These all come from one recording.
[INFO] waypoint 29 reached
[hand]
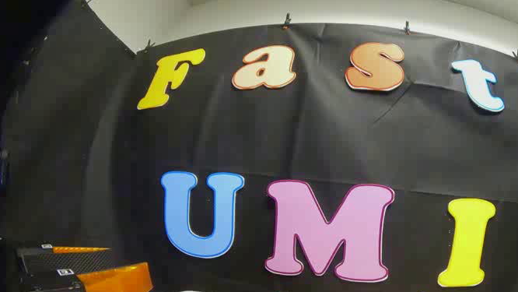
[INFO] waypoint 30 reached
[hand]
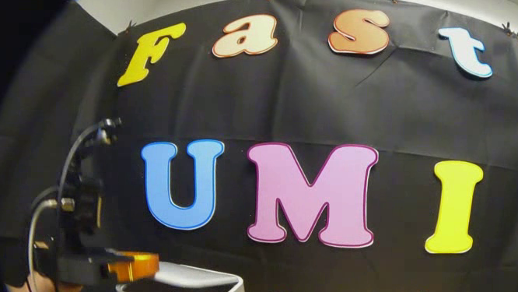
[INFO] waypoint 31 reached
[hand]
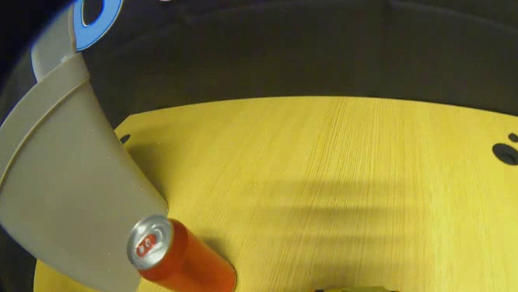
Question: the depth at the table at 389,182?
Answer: 267mm.

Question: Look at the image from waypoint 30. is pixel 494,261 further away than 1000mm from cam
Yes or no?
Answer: No.

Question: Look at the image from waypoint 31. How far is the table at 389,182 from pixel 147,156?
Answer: 469mm.

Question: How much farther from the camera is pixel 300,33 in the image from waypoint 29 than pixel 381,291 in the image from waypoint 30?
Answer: 468mm.

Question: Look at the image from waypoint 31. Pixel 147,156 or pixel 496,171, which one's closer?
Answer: Pixel 496,171.

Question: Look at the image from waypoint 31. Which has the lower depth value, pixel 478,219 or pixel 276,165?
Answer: Pixel 478,219.

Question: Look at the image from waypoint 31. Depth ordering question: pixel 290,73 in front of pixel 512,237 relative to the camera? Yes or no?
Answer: No.

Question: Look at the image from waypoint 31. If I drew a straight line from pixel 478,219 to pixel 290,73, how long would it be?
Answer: 412mm.

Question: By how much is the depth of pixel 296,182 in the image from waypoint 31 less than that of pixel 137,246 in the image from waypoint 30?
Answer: 418mm.

